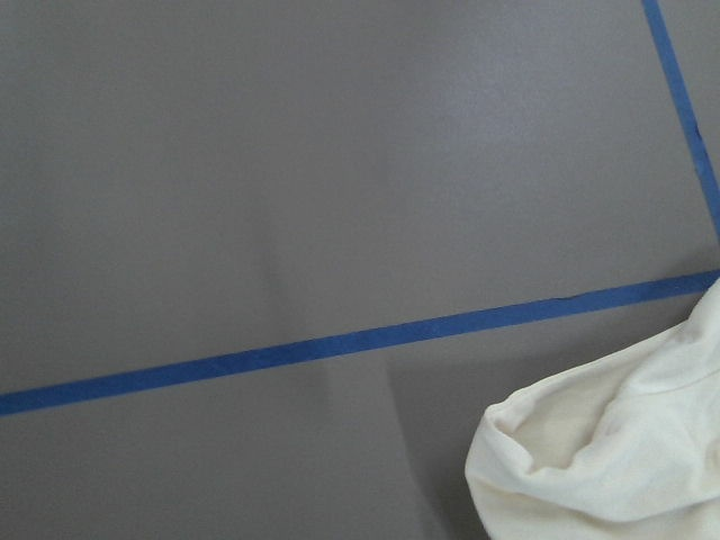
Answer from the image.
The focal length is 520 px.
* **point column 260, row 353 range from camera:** 0.257 metres
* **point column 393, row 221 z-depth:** 0.274 metres
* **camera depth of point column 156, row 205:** 0.269 metres
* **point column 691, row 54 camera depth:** 0.301 metres
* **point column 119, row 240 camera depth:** 0.264 metres
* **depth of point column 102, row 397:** 0.250 metres
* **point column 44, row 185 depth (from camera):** 0.269 metres
